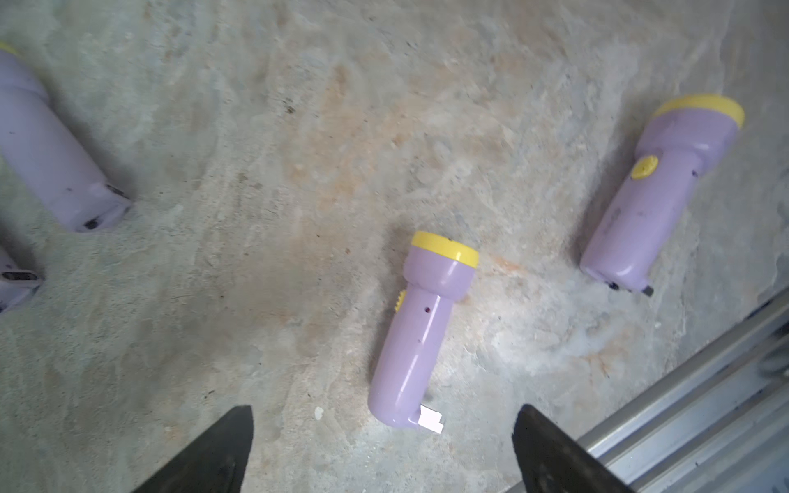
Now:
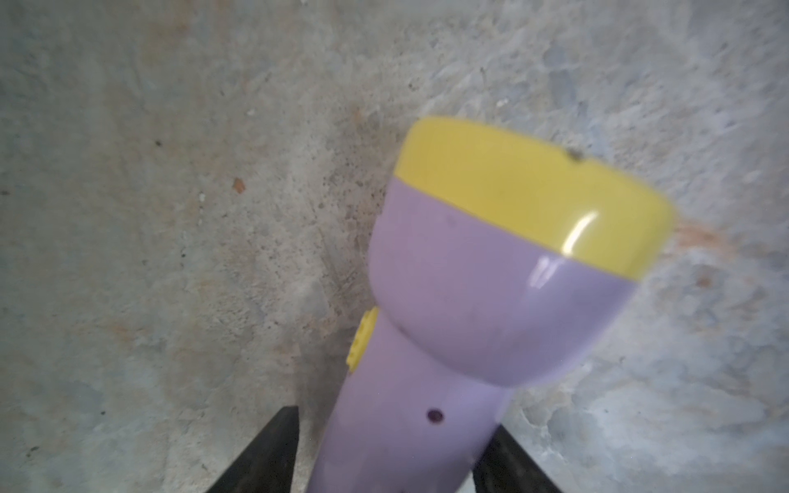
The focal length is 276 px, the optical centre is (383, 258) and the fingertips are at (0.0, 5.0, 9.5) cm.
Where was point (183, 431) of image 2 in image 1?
[301, 372]
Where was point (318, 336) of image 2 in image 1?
[374, 313]
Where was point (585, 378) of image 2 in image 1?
[487, 327]
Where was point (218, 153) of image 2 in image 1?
[340, 239]
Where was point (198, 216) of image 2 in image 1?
[329, 263]
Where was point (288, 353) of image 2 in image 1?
[360, 323]
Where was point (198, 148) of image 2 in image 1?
[333, 237]
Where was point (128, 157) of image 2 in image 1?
[305, 241]
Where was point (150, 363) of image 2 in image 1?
[292, 332]
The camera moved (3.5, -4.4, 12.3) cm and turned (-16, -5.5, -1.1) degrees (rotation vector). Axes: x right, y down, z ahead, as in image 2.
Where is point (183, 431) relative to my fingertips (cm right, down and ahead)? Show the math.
In image 1: (301, 372)
Lens distortion: small
Without the rotation = (301, 372) rotated by (16, 5.5, 1.1) degrees = (333, 286)
Shift in x = 333 - 183 = 150 px
Pixels from centre = 333 - 383 = -50 px
Depth = (focal length · move right - pixels from centre · move ahead) / shift = (276 · 3.5 - (-50) · 12.3) / 150 = (966 - (-615)) / 150 = 1581 / 150 = 10.5 cm
Right of the camera ≈ -7.6 cm
Down from the camera ≈ 6.2 cm
From the fingertips = (right, down, depth) - fingertips = (-7.6, 6.2, 10.5) - (0.0, 5.0, 9.5) = (-7.6, 1.2, 1.0) cm
If I closed now, would that point be between the fingertips? no
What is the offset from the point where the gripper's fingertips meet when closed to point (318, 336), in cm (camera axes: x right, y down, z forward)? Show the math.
In image 1: (374, 313)
Lens distortion: small
Without the rotation = (374, 313) rotated by (16, 5.5, 1.1) degrees = (400, 235)
Shift in y = 235 - 336 = -101 px
Pixels from centre = 235 - 258 = -23 px
Depth = (focal length · move down - pixels from centre · move ahead) / shift = (276 · (-4.4) - (-23) · 12.3) / (-101) = (-1214.4 - (-282.9)) / (-101) = -931.5 / (-101) = 9.2 cm
Right of the camera ≈ -2.2 cm
Down from the camera ≈ 2.4 cm
From the fingertips = (right, down, depth) - fingertips = (-2.2, 2.4, 9.2) - (0.0, 5.0, 9.5) = (-2.2, -2.6, -0.3) cm
If I closed now, would that point be between the fingertips? no
